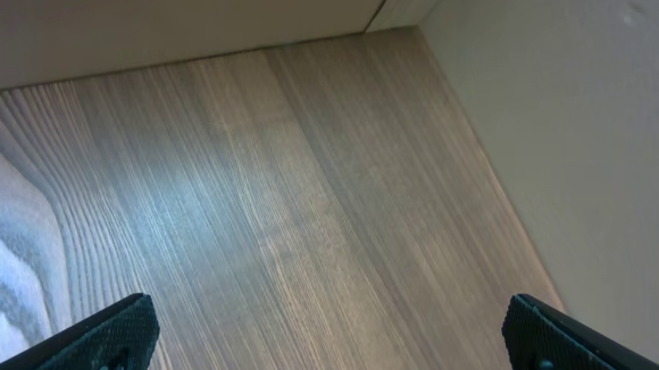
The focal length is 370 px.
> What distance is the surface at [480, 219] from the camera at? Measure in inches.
It's 21.1 inches away.
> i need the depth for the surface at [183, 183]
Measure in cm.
Around 40.7 centimetres.
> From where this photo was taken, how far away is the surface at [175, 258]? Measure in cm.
Around 38.1 centimetres.
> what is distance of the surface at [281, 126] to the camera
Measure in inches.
Close to 18.5 inches.
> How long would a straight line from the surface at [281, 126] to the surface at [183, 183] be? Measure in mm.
Roughly 139 millimetres.
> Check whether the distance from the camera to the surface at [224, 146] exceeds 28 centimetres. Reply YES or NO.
YES.
